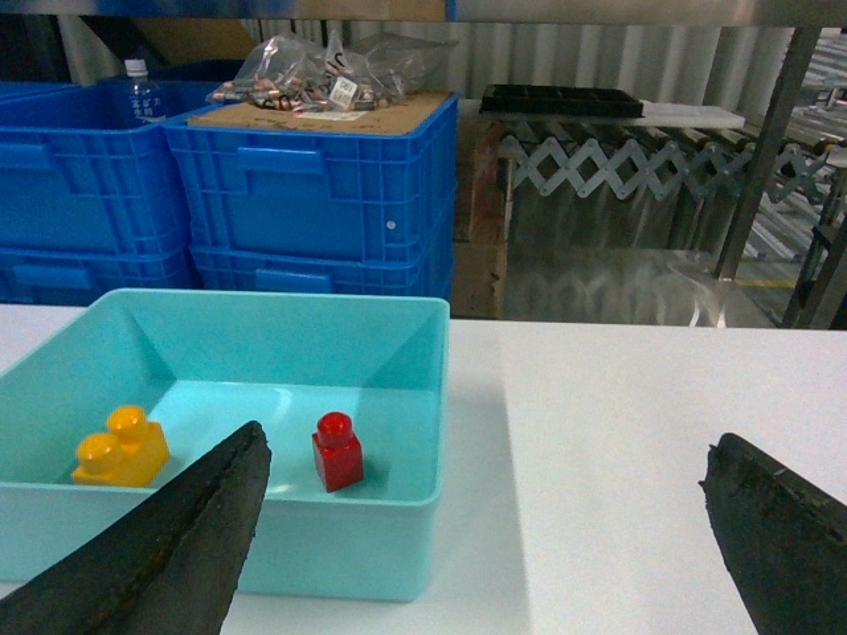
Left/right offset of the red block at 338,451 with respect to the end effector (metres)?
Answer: Maybe 0.081 metres left.
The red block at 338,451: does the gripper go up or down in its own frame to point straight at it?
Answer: You'd move down.
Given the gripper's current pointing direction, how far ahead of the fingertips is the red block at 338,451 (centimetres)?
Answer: Around 21.8 centimetres to go.
